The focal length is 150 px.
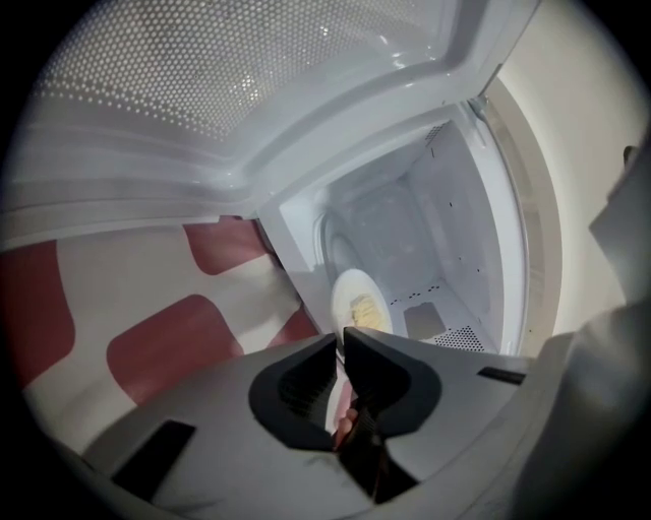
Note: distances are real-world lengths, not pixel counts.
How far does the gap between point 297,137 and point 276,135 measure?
0.014 metres

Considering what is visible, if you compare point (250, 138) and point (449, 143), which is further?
point (449, 143)

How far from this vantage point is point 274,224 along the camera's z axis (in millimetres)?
149

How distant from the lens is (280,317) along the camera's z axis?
0.159m

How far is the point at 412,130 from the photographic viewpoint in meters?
0.095

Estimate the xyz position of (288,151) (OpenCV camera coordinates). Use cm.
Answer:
(-3.0, -7.1, 8.9)

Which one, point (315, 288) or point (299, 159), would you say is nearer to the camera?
point (299, 159)

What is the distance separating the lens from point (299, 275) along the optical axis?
16.0 centimetres

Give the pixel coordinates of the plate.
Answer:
[352, 283]

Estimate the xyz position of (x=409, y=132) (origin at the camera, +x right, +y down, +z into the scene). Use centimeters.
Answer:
(6.3, -10.3, 9.7)

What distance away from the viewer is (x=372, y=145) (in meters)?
0.106

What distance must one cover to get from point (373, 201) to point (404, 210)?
7.9 cm

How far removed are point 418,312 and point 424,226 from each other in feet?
0.686

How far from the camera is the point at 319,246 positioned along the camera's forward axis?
0.191 meters

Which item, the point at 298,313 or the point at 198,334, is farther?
the point at 298,313

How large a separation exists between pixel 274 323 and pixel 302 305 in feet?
0.183

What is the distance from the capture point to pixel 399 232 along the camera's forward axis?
37.0cm

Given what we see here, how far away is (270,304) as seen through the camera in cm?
15.3
